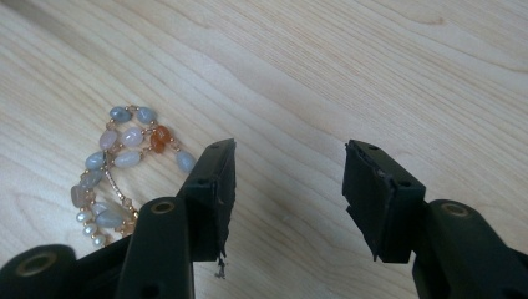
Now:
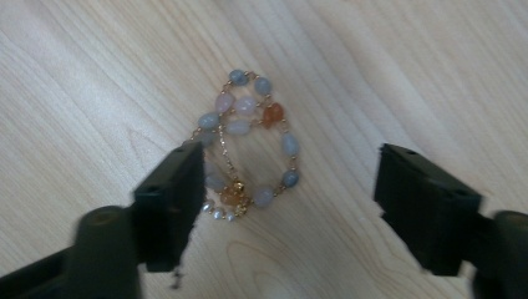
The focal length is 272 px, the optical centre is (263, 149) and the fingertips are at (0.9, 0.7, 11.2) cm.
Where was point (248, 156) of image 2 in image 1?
[146, 185]
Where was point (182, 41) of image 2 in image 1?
[62, 98]
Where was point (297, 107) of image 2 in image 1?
[187, 127]
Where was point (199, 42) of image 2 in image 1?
[80, 95]
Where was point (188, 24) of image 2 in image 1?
[66, 82]
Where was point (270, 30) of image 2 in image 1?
[145, 67]
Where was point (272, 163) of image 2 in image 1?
[174, 186]
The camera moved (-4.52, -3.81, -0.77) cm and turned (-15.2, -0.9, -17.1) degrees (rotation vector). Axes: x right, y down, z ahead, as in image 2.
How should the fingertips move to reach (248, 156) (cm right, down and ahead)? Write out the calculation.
Same point in image 1: (146, 185)
Lens distortion: small
With the camera's turn undone = (146, 185) rotated by (15.2, 0.9, 17.1) degrees = (154, 78)
Parallax in x = 154 − 248 = -94 px
Pixels from centre = 154 − 263 = -109 px
Depth = (focal length × move right − pixels from centre × move ahead) ÷ parallax = (272 × (-4.52) − (-109) × (-0.77)) ÷ (-94) = (-1229.44 − 83.93) ÷ (-94) = -1313.37 ÷ (-94) = 14.0 cm
Right of the camera = (x − centre x) × depth ÷ focal length = (248 − 263) × 14.0 ÷ 272 = -0.8 cm
Down from the camera = (y − centre y) × depth ÷ focal length = (156 − 149) × 14.0 ÷ 272 = 0.4 cm
From the fingertips = (right, down, depth) − fingertips = (-0.8, 0.4, 14.0) − (0.9, 0.7, 11.2) = (-1.7, -0.3, 2.8) cm
Between the fingers? no
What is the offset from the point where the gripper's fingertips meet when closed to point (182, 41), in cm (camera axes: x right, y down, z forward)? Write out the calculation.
Same point in image 1: (62, 98)
Lens distortion: small
With the camera's turn undone = (62, 98) rotated by (15.2, 0.9, 17.1) degrees = (82, -46)
Parallax in x = 82 − 182 = -100 px
Pixels from centre = 82 − 263 = -181 px
Depth = (focal length × move right − pixels from centre × move ahead) ÷ parallax = (272 × (-4.52) − (-181) × (-0.77)) ÷ (-100) = (-1229.44 − 139.37) ÷ (-100) = -1368.81 ÷ (-100) = 13.7 cm
Right of the camera = (x − centre x) × depth ÷ focal length = (182 − 263) × 13.7 ÷ 272 = -4.1 cm
Down from the camera = (y − centre y) × depth ÷ focal length = (41 − 149) × 13.7 ÷ 272 = -5.4 cm
From the fingertips = (right, down, depth) − fingertips = (-4.1, -5.4, 13.7) − (0.9, 0.7, 11.2) = (-5.0, -6.1, 2.5) cm
Between the fingers? no
